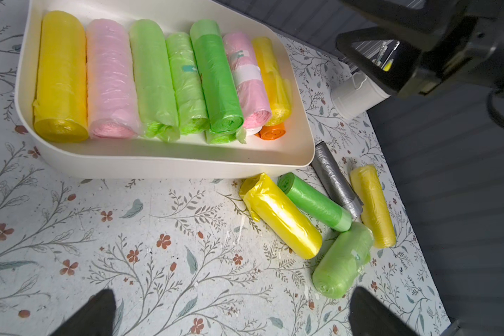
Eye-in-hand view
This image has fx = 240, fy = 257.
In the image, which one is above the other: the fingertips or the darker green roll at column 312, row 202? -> The darker green roll at column 312, row 202 appears above the fingertips in the image.
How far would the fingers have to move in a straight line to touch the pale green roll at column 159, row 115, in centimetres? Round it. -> Estimated at 22 cm.
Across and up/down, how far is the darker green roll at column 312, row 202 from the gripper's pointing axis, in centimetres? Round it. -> It's 14 cm right and 14 cm down in the gripper's frame.
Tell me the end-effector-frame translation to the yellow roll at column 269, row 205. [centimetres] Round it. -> The fingertips will meet the yellow roll at column 269, row 205 after a gripper-frame move of 6 cm right, 11 cm down and 21 cm forward.
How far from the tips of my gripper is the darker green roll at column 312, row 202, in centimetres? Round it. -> I'd put it at 33 cm.
